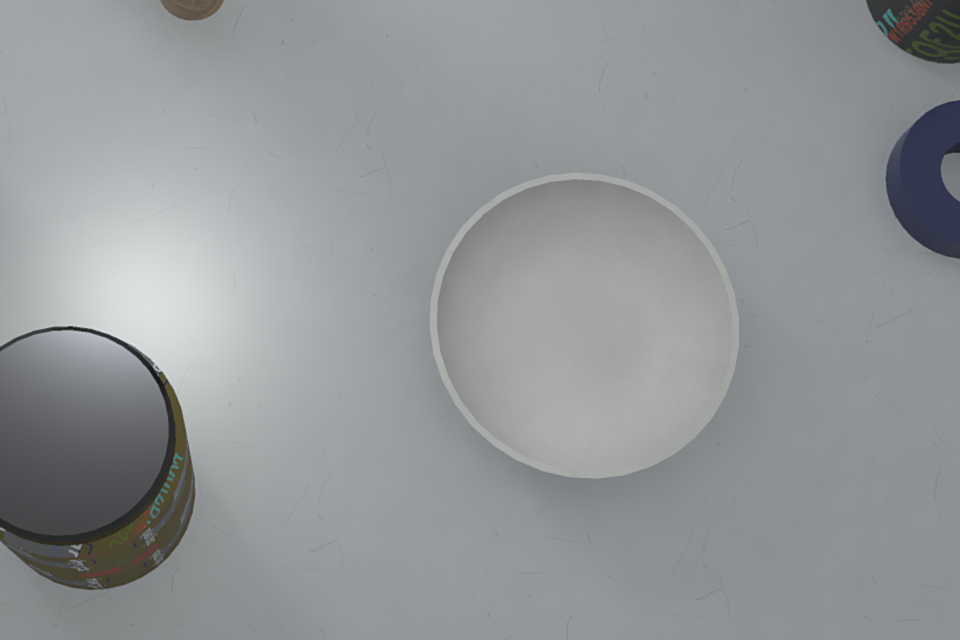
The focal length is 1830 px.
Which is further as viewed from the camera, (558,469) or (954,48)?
(954,48)

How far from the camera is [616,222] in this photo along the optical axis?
0.809 metres

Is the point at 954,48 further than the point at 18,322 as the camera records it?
Yes

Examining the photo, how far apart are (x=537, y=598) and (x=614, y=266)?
0.151 meters

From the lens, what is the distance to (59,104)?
0.804 meters

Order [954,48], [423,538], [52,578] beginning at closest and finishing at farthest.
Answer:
1. [52,578]
2. [423,538]
3. [954,48]

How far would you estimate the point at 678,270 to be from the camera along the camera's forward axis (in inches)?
31.77

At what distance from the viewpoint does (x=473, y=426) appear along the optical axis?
76.3cm

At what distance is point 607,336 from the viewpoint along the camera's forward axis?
80.6cm

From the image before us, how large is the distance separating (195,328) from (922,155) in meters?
0.335

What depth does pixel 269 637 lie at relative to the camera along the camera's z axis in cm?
76.2

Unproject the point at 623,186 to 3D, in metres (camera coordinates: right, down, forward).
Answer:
(0.063, -0.058, 0.796)

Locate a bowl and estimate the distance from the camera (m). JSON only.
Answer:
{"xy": [584, 325], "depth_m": 0.806}

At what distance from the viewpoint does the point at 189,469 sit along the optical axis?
69.1 cm

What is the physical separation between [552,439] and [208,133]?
204 millimetres

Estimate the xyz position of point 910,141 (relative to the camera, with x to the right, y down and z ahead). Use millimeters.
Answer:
(196, -81, 830)

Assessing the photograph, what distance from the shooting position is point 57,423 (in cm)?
62.4

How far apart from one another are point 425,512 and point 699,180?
19.8 centimetres
